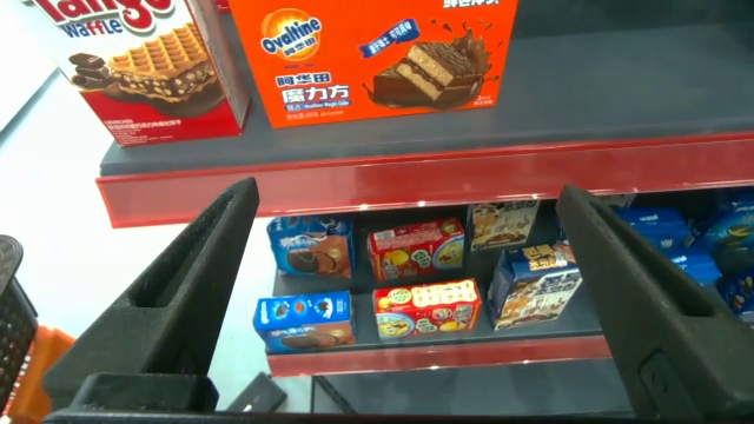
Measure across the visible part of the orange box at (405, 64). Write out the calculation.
True span ~ 16.3 cm
Opposite edges: (251, 64), (503, 64)
Span in pixels = 503 - 251 = 252 px
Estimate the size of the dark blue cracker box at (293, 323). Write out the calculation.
True span ~ 12.8 cm
Opposite edges: (255, 327), (351, 318)
Span in pixels = sqrt((351 - 255)**2 + (327 - 318)**2) = 96 px
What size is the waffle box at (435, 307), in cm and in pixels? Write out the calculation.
True span ~ 14.2 cm
Opposite edges: (376, 314), (481, 303)
Span in pixels = sqrt((481 - 376)**2 + (314 - 303)**2) = 106 px
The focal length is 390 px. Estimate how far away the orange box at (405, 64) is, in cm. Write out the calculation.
Distance from the camera = focal length * true span / span in pixels = 390 * 16.3 / 252 = 25.2 cm
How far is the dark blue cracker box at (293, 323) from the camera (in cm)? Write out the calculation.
Distance from the camera = focal length * true span / span in pixels = 390 * 12.8 / 96 = 52.0 cm
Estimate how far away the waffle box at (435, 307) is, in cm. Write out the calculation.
Distance from the camera = focal length * true span / span in pixels = 390 * 14.2 / 106 = 52.2 cm
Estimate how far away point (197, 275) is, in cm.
8.9
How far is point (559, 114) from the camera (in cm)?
27.4
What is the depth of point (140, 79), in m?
0.238
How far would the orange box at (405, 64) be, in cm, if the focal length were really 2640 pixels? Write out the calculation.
Distance from the camera = focal length * true span / span in pixels = 2640 * 16.3 / 252 = 170.8 cm
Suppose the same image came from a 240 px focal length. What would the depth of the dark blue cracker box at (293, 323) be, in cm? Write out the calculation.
Distance from the camera = focal length * true span / span in pixels = 240 * 12.8 / 96 = 32.0 cm
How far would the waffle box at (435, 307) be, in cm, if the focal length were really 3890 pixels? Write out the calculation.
Distance from the camera = focal length * true span / span in pixels = 3890 * 14.2 / 106 = 521.1 cm
